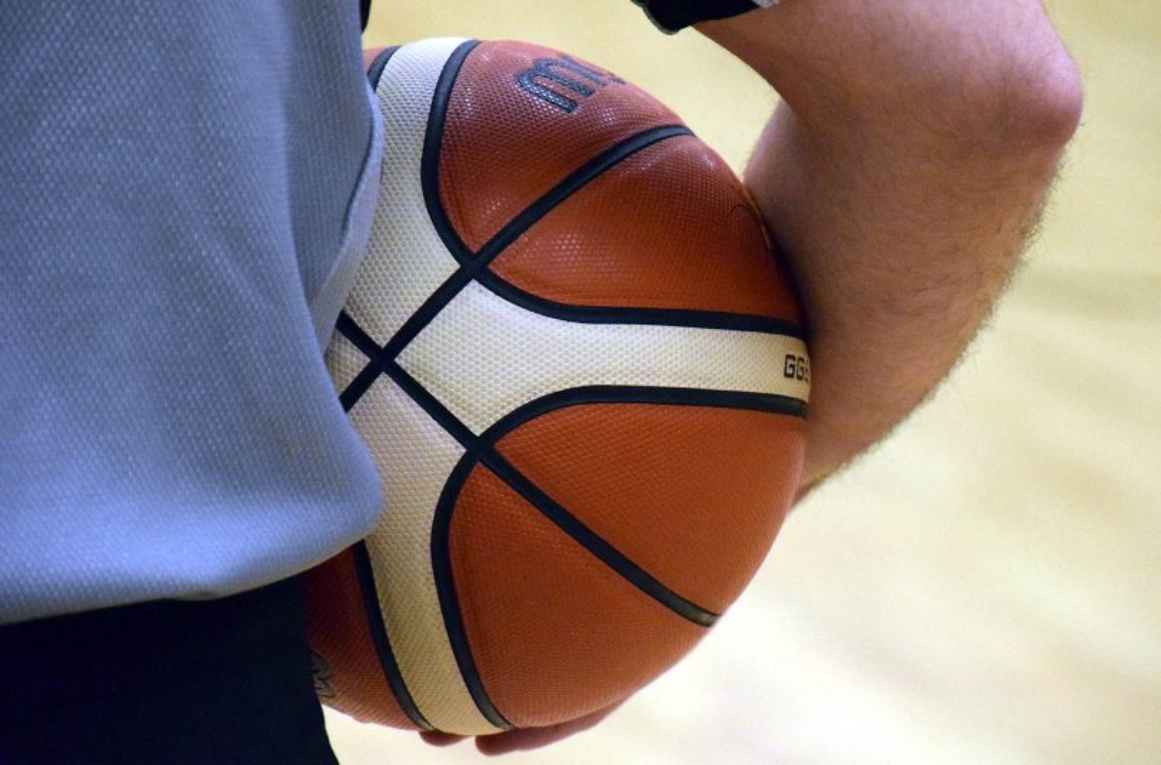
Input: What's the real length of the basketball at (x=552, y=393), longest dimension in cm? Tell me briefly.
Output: The maximum extent of the basketball at (x=552, y=393) is roughly 23.2cm.
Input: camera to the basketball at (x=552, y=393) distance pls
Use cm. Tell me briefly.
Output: The scene depth at the basketball at (x=552, y=393) is 62.2cm.
